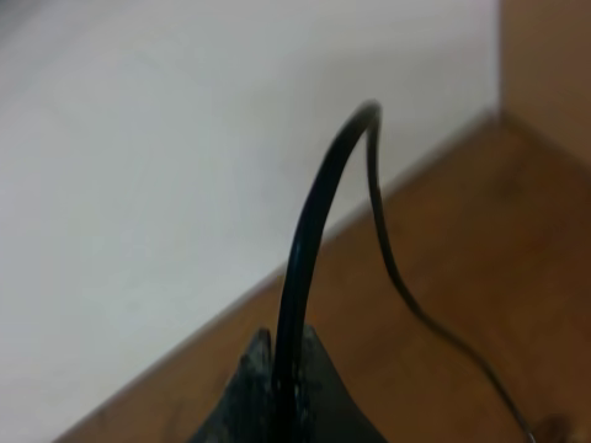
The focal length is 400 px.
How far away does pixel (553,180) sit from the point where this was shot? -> ~43.7 cm
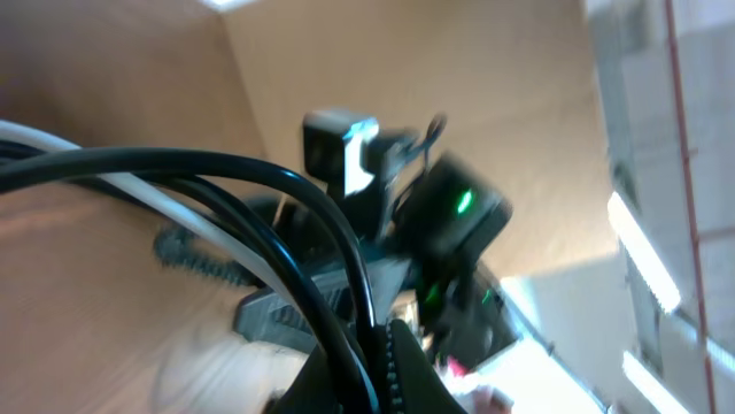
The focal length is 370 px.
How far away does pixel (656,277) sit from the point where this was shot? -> ~291.8 cm
